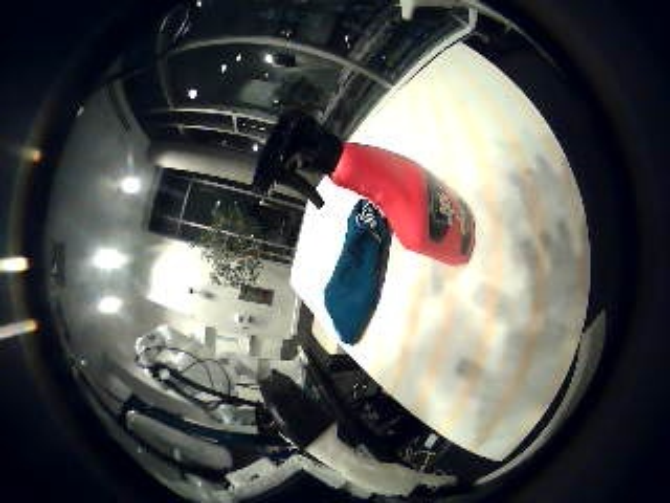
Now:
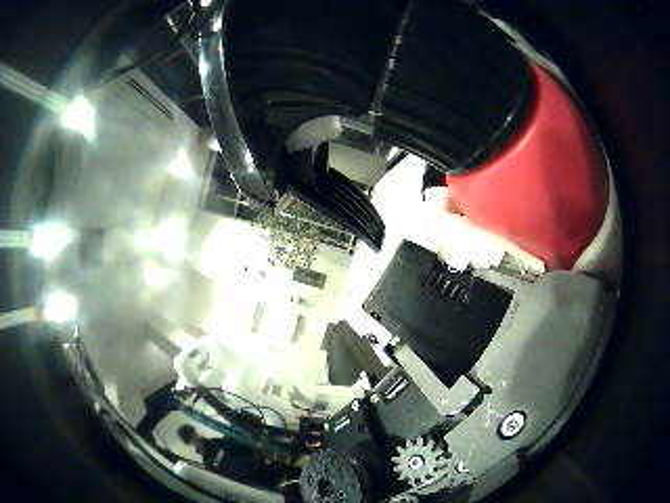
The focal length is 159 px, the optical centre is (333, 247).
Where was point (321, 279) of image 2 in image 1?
[268, 296]
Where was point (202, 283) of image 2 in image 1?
[150, 309]
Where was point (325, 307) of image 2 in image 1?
[276, 324]
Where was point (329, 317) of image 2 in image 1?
[282, 334]
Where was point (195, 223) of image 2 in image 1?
[140, 243]
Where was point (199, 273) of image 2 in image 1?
[146, 297]
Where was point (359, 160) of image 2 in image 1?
hidden
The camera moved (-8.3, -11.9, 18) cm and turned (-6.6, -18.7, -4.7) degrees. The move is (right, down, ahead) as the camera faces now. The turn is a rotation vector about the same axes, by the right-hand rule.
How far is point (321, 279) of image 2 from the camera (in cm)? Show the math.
In image 1: (268, 296)
Lens distortion: small
Corrected for the turn = (268, 296) rotated by (6.6, 18.7, 4.7) degrees = (321, 271)
Disparity in y = 271 - 279 = -8 px, too small to triangulate
Depth by eye: about 334.4 cm
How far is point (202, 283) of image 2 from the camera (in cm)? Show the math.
In image 1: (150, 309)
Lens distortion: too large to triangulate
Depth by eye: about 283.8 cm
